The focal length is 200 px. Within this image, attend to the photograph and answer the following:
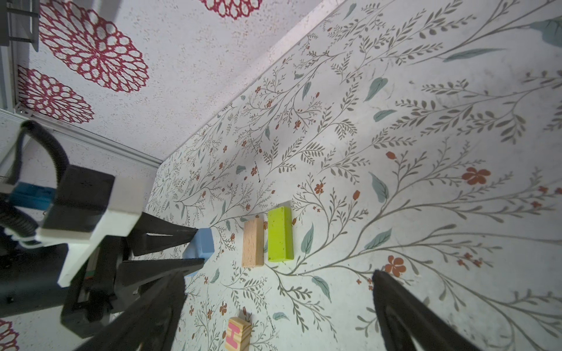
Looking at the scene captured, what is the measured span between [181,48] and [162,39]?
0.040m

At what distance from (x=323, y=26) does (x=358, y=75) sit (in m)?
0.156

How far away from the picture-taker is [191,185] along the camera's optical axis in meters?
0.521

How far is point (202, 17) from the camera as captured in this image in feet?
1.332

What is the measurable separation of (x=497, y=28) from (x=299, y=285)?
296 mm

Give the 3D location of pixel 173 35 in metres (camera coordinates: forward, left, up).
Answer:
(0.436, 0.235, 0.282)

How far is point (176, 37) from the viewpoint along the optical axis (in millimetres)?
437

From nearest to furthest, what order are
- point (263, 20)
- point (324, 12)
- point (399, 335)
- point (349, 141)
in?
point (399, 335), point (349, 141), point (324, 12), point (263, 20)

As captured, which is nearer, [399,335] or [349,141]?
[399,335]

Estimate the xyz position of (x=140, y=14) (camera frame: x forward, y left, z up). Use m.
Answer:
(0.401, 0.285, 0.300)

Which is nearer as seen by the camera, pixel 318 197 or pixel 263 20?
pixel 318 197

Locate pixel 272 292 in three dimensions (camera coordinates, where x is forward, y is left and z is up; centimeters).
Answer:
(24.0, 0.8, -13.9)

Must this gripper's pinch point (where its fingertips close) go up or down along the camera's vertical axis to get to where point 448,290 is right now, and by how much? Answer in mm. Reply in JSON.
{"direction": "down", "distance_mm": 30}

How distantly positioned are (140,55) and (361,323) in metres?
0.637

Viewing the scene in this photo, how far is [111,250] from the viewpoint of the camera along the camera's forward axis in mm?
177

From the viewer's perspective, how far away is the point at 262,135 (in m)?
0.371

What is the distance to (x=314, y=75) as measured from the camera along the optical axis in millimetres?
323

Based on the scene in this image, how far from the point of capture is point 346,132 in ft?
0.803

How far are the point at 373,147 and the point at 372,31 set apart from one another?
168 millimetres

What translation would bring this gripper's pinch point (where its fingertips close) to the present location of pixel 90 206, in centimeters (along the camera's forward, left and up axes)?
(2.7, 11.7, 3.0)

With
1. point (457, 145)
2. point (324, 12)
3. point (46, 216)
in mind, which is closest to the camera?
point (46, 216)

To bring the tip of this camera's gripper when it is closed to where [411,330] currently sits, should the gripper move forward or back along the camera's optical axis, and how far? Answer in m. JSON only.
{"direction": "back", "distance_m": 0.026}

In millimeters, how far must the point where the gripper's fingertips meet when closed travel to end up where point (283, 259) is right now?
144

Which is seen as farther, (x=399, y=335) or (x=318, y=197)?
(x=318, y=197)

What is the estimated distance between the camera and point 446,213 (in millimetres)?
155

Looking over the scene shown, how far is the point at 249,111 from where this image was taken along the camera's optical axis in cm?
43.7

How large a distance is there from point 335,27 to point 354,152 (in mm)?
227
